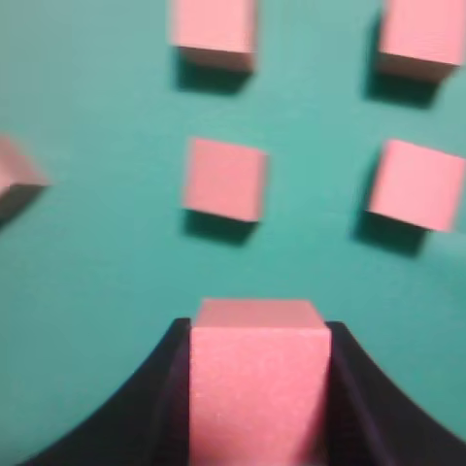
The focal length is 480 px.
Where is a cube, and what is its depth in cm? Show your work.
Pixel: (418, 182)
Edge pixels: (377, 174), (459, 197)
Apparent span = sqrt((459 - 377)^2 + (197 - 174)^2) = 85 px
Real span ≈ 3.2 cm
Distance = focal length * real span / apparent span = 480 * 3.2 / 85 = 18.1 cm
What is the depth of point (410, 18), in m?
0.19
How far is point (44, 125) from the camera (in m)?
0.22
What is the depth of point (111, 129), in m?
0.22
